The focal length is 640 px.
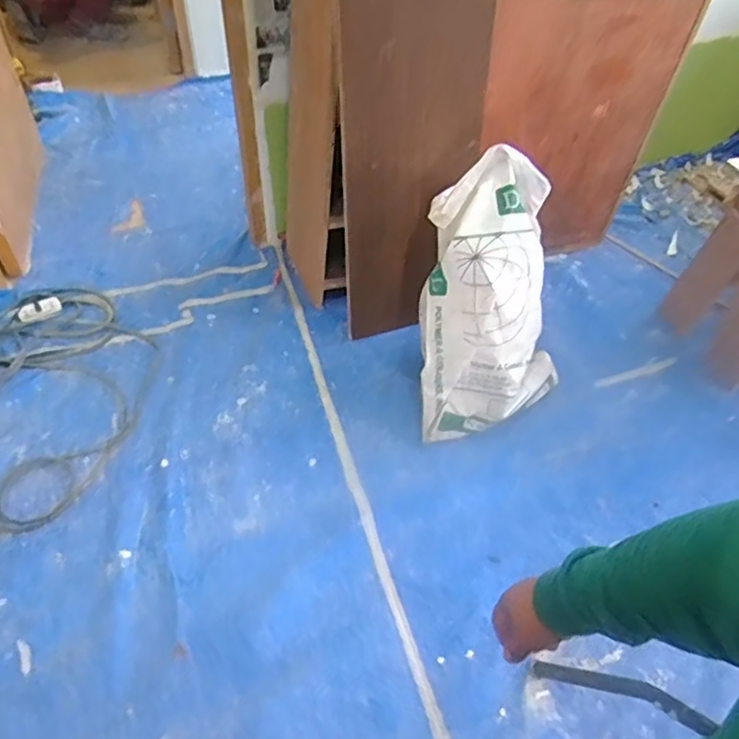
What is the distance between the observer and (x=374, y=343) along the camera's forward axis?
192.4 cm

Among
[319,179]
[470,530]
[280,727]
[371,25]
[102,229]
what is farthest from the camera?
[102,229]

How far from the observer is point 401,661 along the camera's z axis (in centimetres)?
136.0

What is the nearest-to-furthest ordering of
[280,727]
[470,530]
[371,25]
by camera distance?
[280,727], [371,25], [470,530]

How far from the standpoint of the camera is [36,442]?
1690 mm

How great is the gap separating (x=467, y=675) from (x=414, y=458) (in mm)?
557

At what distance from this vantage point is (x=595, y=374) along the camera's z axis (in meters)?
1.919

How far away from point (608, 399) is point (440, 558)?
744 millimetres

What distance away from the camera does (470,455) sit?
1734 mm

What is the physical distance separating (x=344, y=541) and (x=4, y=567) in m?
0.784

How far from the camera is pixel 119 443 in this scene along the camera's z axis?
1722 mm

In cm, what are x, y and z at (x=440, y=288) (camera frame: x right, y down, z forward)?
(18.0, -20.7, 163.7)

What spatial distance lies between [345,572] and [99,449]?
0.741 meters

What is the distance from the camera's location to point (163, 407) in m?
1.793

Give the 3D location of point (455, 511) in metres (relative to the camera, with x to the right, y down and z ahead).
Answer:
(0.216, 0.356, 1.607)

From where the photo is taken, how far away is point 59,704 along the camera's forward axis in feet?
4.244

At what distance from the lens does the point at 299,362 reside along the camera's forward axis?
1895mm

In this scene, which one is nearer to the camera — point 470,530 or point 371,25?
point 371,25

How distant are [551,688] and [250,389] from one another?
41.59 inches

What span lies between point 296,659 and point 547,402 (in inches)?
37.49

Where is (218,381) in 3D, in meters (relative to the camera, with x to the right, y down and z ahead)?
(-0.435, 0.035, 1.853)

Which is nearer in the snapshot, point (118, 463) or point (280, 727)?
point (280, 727)

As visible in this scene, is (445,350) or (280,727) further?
(445,350)
